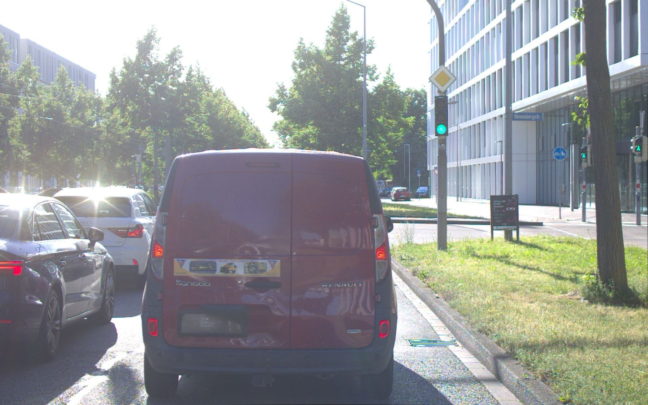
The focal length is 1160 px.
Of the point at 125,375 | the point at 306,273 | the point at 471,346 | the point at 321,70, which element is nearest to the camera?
the point at 306,273

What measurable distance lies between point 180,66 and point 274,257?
62.1m

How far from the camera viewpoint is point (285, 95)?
69.4m

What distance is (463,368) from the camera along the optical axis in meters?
9.87

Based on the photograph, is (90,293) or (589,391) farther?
(90,293)

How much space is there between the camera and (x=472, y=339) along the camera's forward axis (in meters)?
11.3

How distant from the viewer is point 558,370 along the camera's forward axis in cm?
863

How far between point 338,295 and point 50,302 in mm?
2903

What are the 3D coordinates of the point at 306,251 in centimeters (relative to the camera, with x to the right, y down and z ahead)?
(-10, 34, 760)

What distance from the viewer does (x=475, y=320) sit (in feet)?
40.0

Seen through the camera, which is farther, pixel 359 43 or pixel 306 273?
pixel 359 43

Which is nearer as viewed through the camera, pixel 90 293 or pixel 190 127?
pixel 90 293

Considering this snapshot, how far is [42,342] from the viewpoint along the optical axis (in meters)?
9.42

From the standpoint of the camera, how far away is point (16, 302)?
8999 mm

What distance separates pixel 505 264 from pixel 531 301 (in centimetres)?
574

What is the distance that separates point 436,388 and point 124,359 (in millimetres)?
2832

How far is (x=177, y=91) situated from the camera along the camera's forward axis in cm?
6837

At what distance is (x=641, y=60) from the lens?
5072 cm

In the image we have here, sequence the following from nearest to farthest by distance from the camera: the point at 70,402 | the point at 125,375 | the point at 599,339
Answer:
1. the point at 70,402
2. the point at 125,375
3. the point at 599,339

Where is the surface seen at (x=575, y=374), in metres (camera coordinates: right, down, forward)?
(1.86, 1.28, 8.45)

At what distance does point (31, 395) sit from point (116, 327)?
12.3 feet

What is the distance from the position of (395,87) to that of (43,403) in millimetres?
59692

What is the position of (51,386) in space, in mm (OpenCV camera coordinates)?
(-2028, 1398, 8668)
